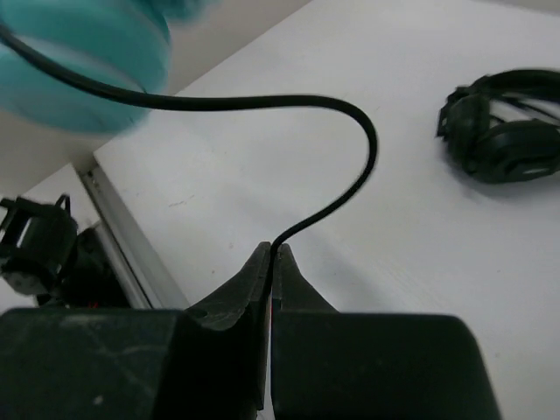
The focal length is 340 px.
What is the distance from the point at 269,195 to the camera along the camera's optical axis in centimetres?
47.4

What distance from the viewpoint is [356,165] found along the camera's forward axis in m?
0.46

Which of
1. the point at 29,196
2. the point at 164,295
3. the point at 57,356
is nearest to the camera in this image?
the point at 57,356

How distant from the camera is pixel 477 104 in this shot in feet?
1.24

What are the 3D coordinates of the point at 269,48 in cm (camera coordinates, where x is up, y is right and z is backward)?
(32.3, -3.6, -69.6)

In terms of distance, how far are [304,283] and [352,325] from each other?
0.07 m

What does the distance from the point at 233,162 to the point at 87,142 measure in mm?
313

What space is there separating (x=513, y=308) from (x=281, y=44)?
2.009 ft

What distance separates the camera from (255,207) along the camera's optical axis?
0.47 meters

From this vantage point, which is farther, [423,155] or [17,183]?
[17,183]

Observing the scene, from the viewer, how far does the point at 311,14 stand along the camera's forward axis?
0.73 m

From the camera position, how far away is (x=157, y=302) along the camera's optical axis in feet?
1.40

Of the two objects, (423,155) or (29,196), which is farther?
(29,196)

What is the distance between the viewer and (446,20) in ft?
1.96

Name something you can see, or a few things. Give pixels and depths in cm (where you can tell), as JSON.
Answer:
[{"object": "thin black cable", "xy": [358, 113]}, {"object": "blurred teal ear cup", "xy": [87, 61], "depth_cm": 13.3}]

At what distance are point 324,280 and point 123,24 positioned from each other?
12.24 inches

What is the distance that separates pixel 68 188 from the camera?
1.937ft

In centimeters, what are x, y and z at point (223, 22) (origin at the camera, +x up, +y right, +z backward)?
(36.8, -12.8, -67.7)
